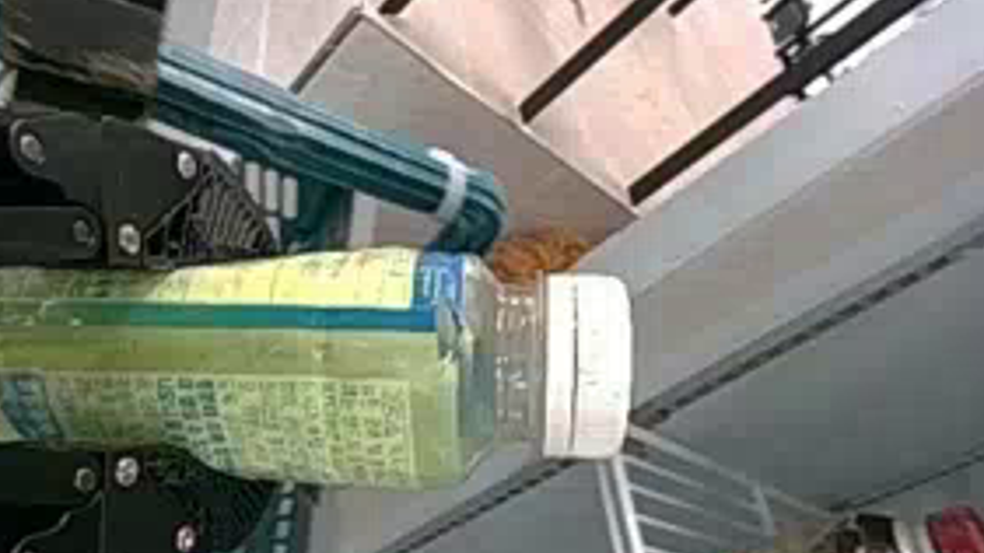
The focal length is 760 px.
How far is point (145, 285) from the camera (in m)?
0.152
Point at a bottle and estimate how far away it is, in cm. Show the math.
Pixel: (344, 365)
Edges: (257, 264), (257, 477)
Size in the image = 477 - 264 = 213 px
True size: about 4.4 cm
Distance = focal length * true size / size in the image = 760 * 4.4 / 213 = 15.7 cm
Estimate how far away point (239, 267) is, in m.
0.155
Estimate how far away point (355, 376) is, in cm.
14.7
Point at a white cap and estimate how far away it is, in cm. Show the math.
Pixel: (586, 302)
Edges: (586, 457), (590, 279)
Size in the image = sqrt((590 - 586)^2 + (457 - 279)^2) = 178 px
True size: about 3.9 cm
Distance = focal length * true size / size in the image = 760 * 3.9 / 178 = 16.7 cm
